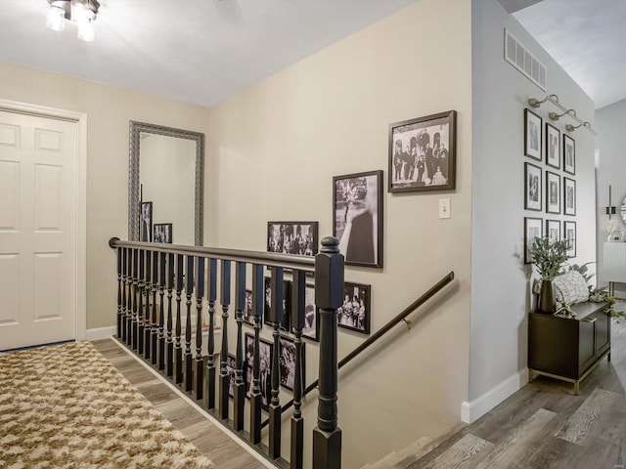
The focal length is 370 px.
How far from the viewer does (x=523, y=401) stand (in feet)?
7.88

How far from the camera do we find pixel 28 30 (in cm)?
273

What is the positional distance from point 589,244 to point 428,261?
10.3 feet

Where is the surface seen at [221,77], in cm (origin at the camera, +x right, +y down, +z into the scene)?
(-89, -153, 362)

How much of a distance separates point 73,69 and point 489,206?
3.66 metres

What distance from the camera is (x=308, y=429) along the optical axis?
3.10 m

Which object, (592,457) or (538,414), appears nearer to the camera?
(592,457)

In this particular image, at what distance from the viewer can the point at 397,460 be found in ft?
6.56

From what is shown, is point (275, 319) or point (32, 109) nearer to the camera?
point (275, 319)

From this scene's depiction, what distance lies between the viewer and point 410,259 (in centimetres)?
241

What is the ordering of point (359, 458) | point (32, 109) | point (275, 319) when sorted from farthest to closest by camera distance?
point (32, 109) → point (359, 458) → point (275, 319)

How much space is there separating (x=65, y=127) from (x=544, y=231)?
433 cm

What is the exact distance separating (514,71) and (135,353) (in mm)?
3495

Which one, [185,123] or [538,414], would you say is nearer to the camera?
[538,414]

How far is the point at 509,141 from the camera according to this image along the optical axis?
8.27ft

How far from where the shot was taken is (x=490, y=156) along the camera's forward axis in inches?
91.1

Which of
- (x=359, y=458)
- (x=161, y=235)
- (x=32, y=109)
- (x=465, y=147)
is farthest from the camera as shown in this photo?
(x=161, y=235)

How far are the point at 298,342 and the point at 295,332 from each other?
0.04m

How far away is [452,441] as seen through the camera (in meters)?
1.94

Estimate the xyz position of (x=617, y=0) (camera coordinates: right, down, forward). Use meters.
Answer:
(2.27, -1.75, 2.78)

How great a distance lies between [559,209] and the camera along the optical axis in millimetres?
3297

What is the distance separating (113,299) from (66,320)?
43cm

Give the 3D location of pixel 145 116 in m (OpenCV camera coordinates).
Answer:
(-1.77, -1.24, 3.92)
